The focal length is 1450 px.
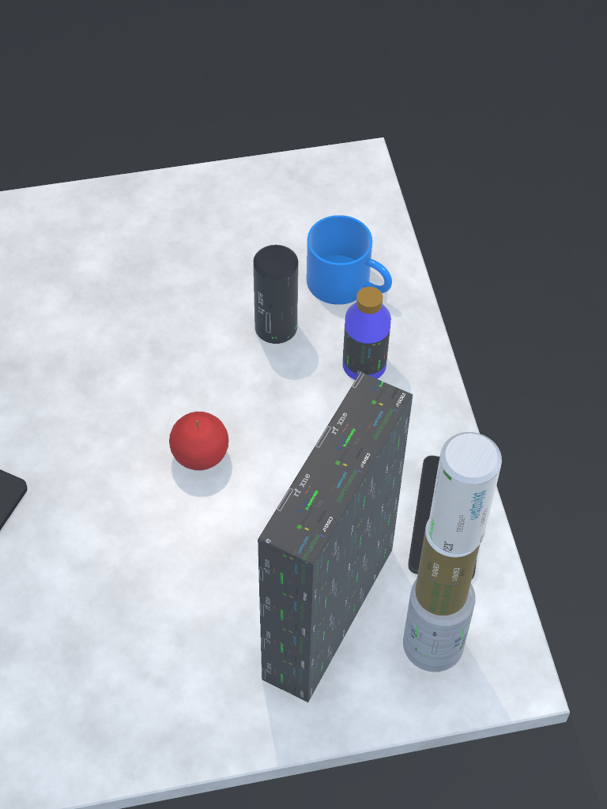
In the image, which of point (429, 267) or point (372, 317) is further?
point (429, 267)

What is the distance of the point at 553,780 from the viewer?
2.17 metres

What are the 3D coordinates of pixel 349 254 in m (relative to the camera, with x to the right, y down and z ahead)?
(0.060, -0.193, 1.862)

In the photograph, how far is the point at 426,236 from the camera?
9.053ft

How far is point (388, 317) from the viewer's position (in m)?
1.69

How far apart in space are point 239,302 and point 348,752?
60.3 centimetres

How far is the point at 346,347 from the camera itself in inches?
68.01

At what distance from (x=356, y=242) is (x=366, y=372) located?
0.622 feet

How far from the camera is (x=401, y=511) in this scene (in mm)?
1662

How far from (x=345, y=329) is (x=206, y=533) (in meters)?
0.29

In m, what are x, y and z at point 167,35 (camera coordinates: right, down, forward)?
(-0.288, -0.780, 3.061)

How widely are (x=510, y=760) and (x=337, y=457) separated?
102.0 centimetres

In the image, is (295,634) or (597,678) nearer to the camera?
(295,634)

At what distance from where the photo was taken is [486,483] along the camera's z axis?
1.24 m

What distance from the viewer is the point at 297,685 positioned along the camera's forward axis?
1506 millimetres

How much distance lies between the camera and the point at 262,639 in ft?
4.78

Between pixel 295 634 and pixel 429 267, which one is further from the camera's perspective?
pixel 429 267

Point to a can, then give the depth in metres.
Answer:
[464, 492], 1.247 metres
